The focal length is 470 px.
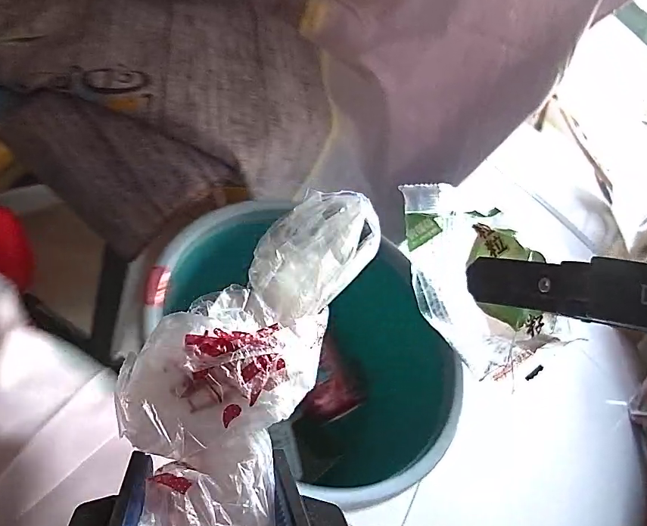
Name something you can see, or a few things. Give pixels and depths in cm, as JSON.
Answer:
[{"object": "wrapper", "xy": [448, 275], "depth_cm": 19.4}, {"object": "teal bin", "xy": [437, 390], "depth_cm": 34.0}]

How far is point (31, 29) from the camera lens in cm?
33.3

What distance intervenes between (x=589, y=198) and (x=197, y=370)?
2.40 metres

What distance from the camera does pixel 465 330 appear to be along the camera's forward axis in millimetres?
189

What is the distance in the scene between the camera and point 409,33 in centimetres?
51.0

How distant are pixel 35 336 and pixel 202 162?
0.20 metres

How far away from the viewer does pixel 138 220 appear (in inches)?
13.21

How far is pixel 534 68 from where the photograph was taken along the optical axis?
1.559 ft

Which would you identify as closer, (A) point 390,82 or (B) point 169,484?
(B) point 169,484

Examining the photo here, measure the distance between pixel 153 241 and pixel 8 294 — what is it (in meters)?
0.17

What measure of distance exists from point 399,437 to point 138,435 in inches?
11.56

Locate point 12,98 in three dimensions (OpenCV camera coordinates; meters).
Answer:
(-0.257, -0.160, 0.326)

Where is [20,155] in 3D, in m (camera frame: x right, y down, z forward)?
(-0.255, -0.107, 0.339)

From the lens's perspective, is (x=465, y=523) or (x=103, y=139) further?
(x=465, y=523)

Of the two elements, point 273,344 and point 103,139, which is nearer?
point 273,344

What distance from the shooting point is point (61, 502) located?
0.11m

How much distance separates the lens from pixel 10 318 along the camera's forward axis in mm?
152

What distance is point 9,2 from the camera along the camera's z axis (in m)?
0.32
